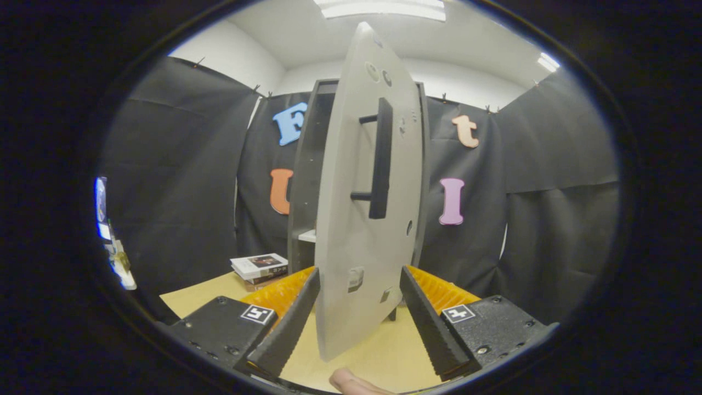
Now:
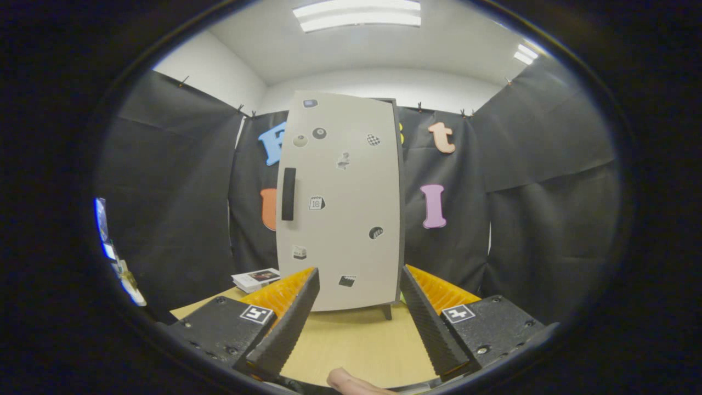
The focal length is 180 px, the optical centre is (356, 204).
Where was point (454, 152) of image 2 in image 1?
[477, 148]
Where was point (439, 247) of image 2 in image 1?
[452, 245]
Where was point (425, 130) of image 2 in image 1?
[449, 122]
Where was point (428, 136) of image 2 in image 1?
[452, 128]
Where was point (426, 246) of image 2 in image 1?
[440, 243]
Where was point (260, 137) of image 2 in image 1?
[274, 117]
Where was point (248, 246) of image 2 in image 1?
[253, 227]
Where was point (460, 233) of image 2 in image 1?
[475, 234]
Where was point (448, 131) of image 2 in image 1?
[473, 126]
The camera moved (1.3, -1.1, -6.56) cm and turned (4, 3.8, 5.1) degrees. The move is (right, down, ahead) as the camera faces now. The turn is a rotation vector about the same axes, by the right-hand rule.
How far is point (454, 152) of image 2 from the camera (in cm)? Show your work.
Match in image 1: (477, 148)
Lens distortion: too large to triangulate
Depth by eye ≈ 111.4 cm
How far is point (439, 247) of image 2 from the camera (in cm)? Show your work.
Match in image 1: (452, 245)
Lens distortion: too large to triangulate
Depth by eye ≈ 105.8 cm
